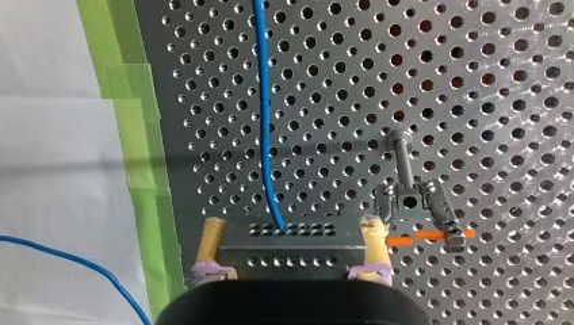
Range to point column 43, row 213?
~41.1 cm.
Less than 70 cm between the lens and point column 100, row 41?
Yep.
What is the distance between point column 280, row 114 and point column 284, row 48, measured point to point?
~5.1 cm.
Find the distance between point column 249, row 251 and the camera.
~11.8 cm.
Camera distance of point column 284, row 48?
~30.9 cm.
Less than 18 cm between the lens and point column 129, row 140?
Nope.
